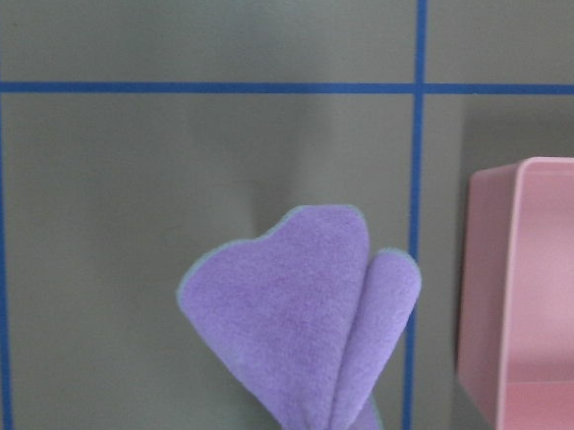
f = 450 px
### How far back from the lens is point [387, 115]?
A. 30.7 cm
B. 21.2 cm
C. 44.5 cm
C

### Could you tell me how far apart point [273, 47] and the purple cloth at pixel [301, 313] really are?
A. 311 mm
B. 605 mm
A

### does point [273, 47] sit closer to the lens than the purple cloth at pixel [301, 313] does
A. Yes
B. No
B

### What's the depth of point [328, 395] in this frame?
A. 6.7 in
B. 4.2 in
A

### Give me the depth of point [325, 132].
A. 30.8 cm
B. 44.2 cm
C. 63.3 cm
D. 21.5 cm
B

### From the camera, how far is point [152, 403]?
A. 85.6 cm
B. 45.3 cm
B

